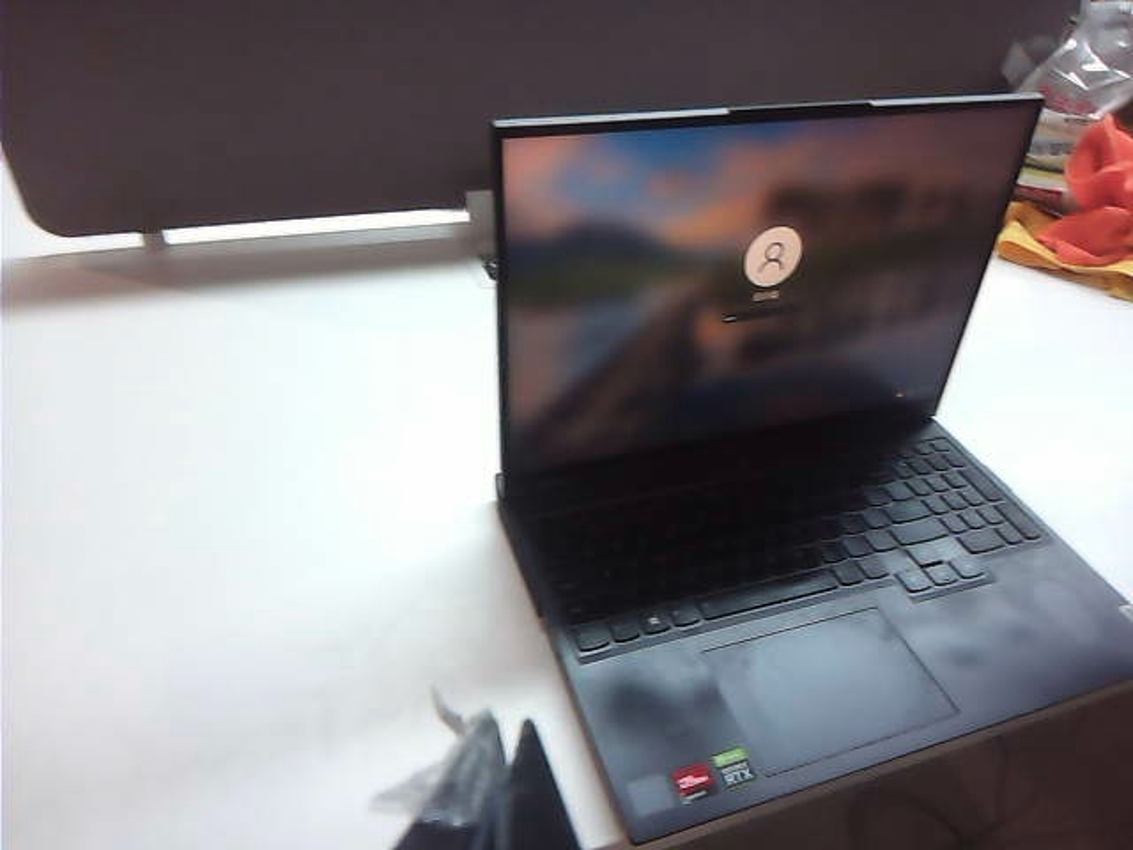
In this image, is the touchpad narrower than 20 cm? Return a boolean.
True

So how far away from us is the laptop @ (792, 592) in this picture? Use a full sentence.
The laptop @ (792, 592) appears at a camera distance of 49.6 cm.

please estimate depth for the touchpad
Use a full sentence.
The distance between the lens and the touchpad is 44.3 cm.

